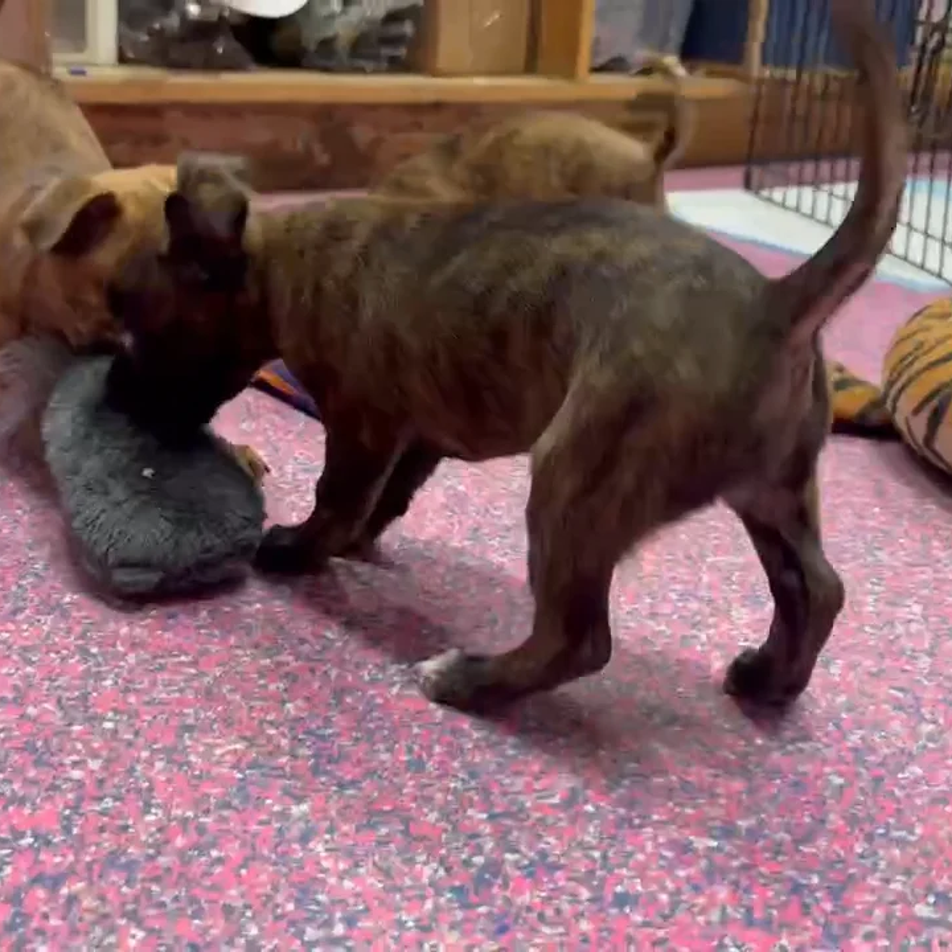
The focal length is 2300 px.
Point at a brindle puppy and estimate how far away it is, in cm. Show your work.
Position in the image: (553, 155)
Edge pixels: (377, 185), (692, 134)
Apparent size = √((692 - 377)² + (185 - 134)²) = 319 px
Actual size ≈ 28.5 cm
Distance = focal length × actual size / apparent size = 2300 × 28.5 / 319 = 205.5 cm
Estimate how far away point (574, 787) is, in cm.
141.7
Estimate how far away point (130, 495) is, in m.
1.634
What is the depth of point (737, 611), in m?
1.646
